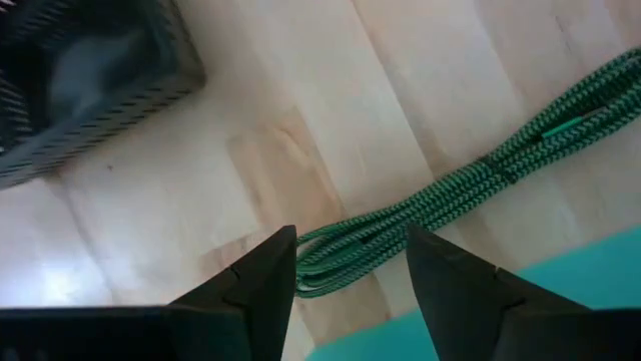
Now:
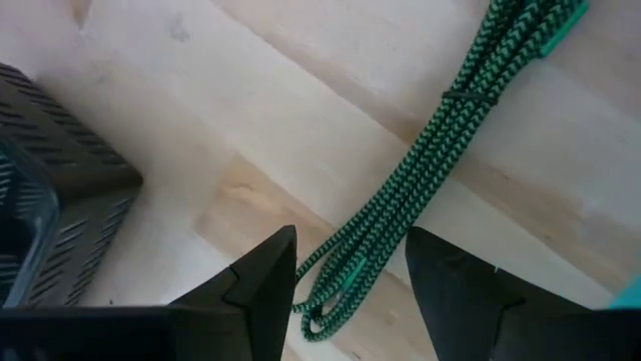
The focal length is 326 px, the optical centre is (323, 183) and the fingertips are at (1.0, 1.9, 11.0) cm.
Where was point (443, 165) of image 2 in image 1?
[454, 212]
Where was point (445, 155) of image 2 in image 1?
[459, 206]
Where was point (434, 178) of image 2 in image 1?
[443, 218]
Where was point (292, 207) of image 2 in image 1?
[319, 171]
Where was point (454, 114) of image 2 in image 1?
[483, 177]
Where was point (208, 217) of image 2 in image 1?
[244, 142]
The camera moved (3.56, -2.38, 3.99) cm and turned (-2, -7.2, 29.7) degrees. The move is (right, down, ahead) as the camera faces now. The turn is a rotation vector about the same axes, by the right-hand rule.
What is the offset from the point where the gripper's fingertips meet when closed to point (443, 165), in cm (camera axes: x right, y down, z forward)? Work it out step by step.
Same point in image 1: (454, 212)
Lens distortion: small
Without the rotation = (454, 212) rotated by (2, 7.2, -29.7) degrees = (497, 119)
Parallax in x = 497 − 443 = 54 px
Pixels from centre = 497 − 323 = 174 px
Depth = (focal length × move right − pixels from centre × move ahead) ÷ parallax = (326 × 3.56 − 174 × 3.99) ÷ 54 = (1160.56 − 694.26) ÷ 54 = 466.3 ÷ 54 = 8.6 cm
Right of the camera = (x − centre x) × depth ÷ focal length = (443 − 323) × 8.6 ÷ 326 = 3.2 cm
Down from the camera = (y − centre y) × depth ÷ focal length = (165 − 183) × 8.6 ÷ 326 = -0.5 cm
Offset = (right, down, depth) − fingertips = (3.2, -0.5, 8.6) − (1.0, 1.9, 11.0) = (2.2, -2.4, -2.4) cm
Between the fingers? no
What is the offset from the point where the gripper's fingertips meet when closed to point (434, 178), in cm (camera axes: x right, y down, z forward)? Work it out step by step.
Same point in image 1: (443, 218)
Lens distortion: small
Without the rotation = (443, 218) rotated by (2, 7.2, -29.7) degrees = (489, 130)
Parallax in x = 489 − 434 = 55 px
Pixels from centre = 489 − 323 = 166 px
Depth = (focal length × move right − pixels from centre × move ahead) ÷ parallax = (326 × 3.56 − 166 × 3.99) ÷ 55 = (1160.56 − 662.34) ÷ 55 = 498.22 ÷ 55 = 9.1 cm
Right of the camera = (x − centre x) × depth ÷ focal length = (434 − 323) × 9.1 ÷ 326 = 3.1 cm
Down from the camera = (y − centre y) × depth ÷ focal length = (178 − 183) × 9.1 ÷ 326 = -0.1 cm
Offset = (right, down, depth) − fingertips = (3.1, -0.1, 9.1) − (1.0, 1.9, 11.0) = (2.1, -2.0, -1.9) cm
Between the fingers? no
